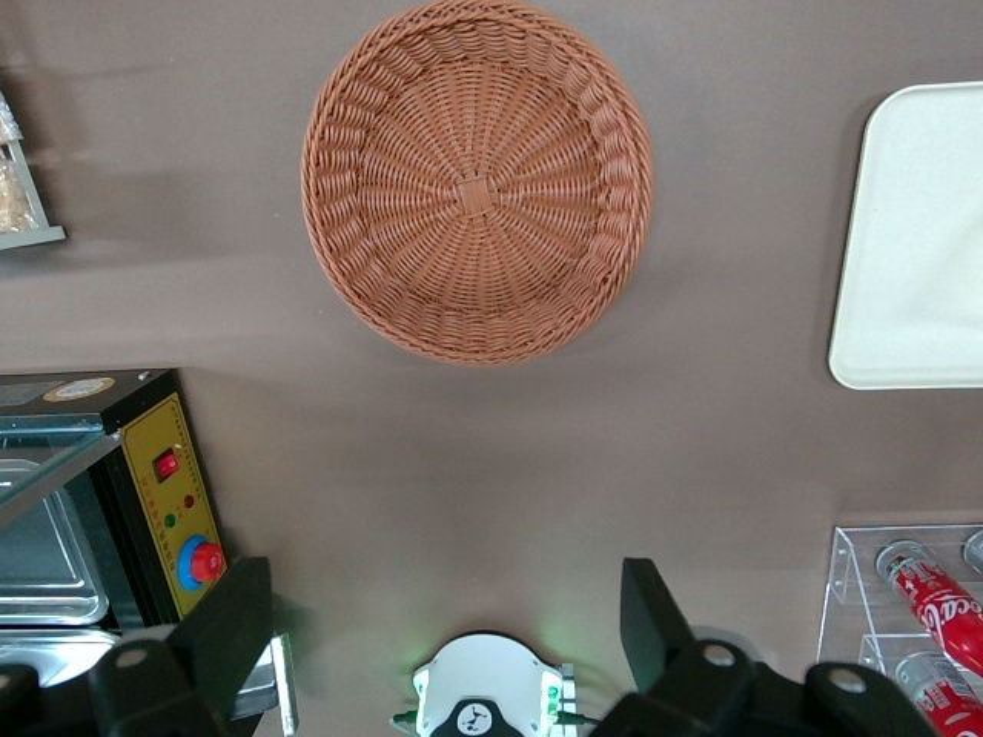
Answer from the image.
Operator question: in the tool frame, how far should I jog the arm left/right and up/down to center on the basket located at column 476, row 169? left 0.2 centimetres / up 17.2 centimetres
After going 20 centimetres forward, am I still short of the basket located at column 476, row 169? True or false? true
